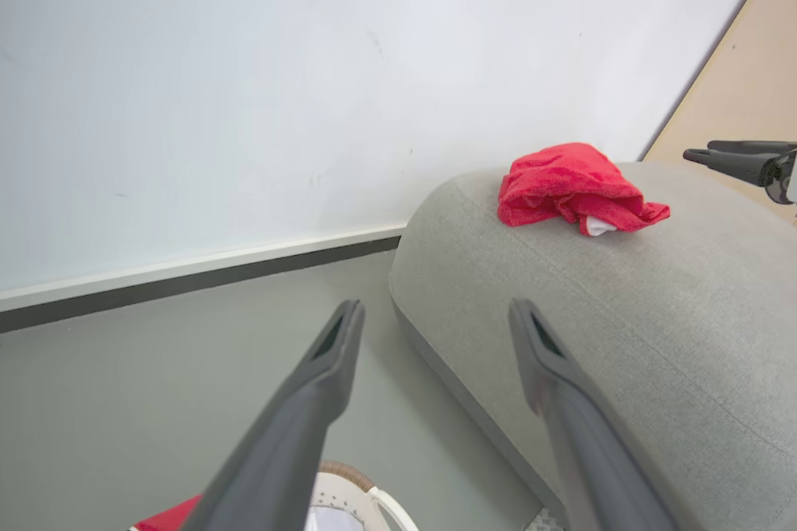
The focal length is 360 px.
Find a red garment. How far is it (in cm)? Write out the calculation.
Position in the image: (567, 181)
Endpoints: (503, 179), (644, 196)
Span in pixels = sqrt((644 - 503)^2 + (196 - 179)^2) = 142 px
Actual span ≈ 16.1 cm
Depth = focal length * actual span / span in pixels = 360 * 16.1 / 142 = 40.8 cm
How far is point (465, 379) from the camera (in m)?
0.519
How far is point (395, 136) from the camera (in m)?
0.687
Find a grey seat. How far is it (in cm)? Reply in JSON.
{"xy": [655, 310], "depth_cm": 37.8}
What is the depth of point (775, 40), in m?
1.038
